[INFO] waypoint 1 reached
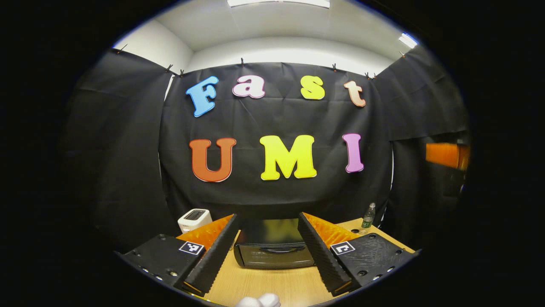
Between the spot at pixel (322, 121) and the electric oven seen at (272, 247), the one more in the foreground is the electric oven seen at (272, 247).
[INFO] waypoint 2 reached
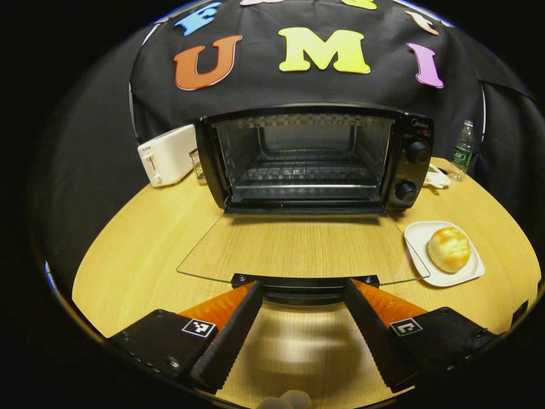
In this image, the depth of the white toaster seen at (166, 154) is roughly 40.2 cm.
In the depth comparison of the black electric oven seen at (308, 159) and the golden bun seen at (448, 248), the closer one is the golden bun.
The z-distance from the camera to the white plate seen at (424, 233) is 20.3 cm.
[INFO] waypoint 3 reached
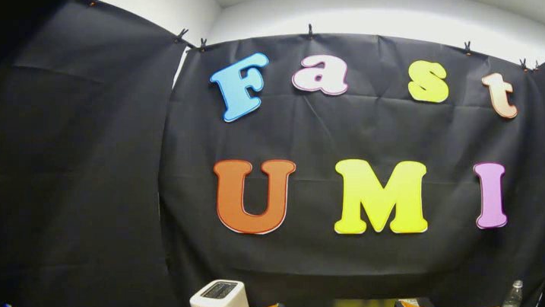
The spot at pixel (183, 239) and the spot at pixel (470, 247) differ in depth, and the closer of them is the spot at pixel (470, 247).
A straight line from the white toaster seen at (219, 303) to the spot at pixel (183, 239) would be 41.4 cm long.
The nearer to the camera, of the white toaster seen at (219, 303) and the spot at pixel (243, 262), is the white toaster seen at (219, 303).
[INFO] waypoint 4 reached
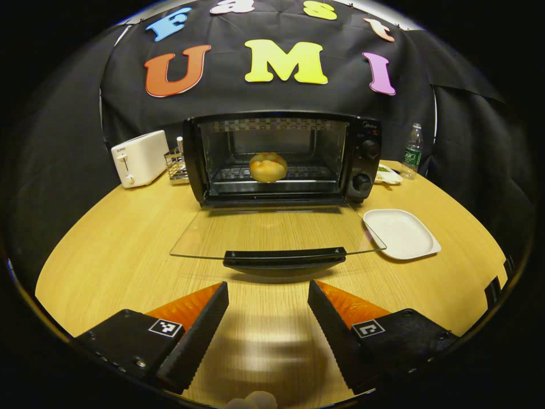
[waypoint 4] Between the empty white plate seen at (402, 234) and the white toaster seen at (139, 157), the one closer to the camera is the empty white plate.
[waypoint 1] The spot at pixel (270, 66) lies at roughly 76.5 cm from the camera.
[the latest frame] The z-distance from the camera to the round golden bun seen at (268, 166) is 28.5 cm.
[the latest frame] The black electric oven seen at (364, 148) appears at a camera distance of 24.9 cm.
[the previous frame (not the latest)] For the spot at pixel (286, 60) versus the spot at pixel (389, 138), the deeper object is the spot at pixel (286, 60).
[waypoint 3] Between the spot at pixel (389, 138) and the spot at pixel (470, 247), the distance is 53.0 cm.
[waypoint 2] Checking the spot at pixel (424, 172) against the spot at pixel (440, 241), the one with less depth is the spot at pixel (440, 241).
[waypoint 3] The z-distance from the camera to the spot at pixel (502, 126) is 64.3 cm.
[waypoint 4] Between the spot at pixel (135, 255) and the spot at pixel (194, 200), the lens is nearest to the spot at pixel (135, 255).
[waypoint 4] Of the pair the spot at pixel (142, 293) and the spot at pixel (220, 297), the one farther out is the spot at pixel (142, 293).
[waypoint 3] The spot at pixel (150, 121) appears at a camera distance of 86.6 cm.
